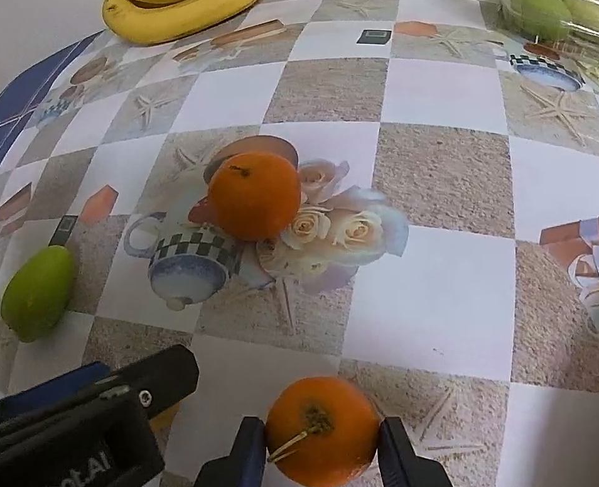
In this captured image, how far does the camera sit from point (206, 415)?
0.463ft

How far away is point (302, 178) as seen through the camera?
0.612ft

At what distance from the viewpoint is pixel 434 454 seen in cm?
11.4

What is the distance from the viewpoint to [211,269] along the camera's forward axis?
174 mm

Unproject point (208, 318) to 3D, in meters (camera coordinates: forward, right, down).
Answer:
(0.163, -0.040, 0.032)

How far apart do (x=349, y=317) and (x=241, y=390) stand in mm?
52

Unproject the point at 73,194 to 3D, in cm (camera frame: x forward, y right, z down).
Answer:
(23.7, -15.6, -4.2)

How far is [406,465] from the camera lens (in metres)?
0.08

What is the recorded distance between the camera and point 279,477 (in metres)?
0.12

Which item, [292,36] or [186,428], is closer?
[186,428]

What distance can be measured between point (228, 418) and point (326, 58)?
0.22 meters

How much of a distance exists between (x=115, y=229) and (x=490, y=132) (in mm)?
208

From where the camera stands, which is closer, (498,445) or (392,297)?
(498,445)

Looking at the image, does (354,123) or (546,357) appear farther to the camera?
(354,123)

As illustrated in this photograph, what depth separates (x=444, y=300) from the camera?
140mm

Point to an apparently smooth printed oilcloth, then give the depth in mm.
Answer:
(446,161), 171 mm

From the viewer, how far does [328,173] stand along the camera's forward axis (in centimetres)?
18.4

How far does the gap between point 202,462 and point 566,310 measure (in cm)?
15.9
